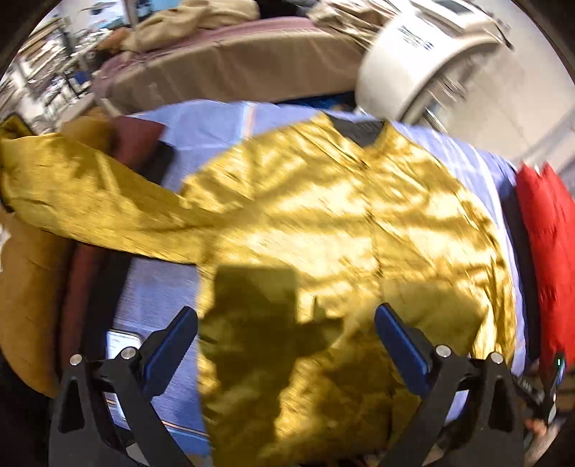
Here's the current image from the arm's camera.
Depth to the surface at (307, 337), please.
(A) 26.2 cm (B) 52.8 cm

A

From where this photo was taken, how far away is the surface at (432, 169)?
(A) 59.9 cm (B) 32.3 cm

B

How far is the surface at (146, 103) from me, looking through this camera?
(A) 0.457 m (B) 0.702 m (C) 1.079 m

B

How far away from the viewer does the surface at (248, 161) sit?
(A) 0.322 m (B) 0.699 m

A

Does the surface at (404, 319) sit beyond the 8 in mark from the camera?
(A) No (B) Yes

B

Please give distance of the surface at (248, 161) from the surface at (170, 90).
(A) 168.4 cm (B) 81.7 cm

B

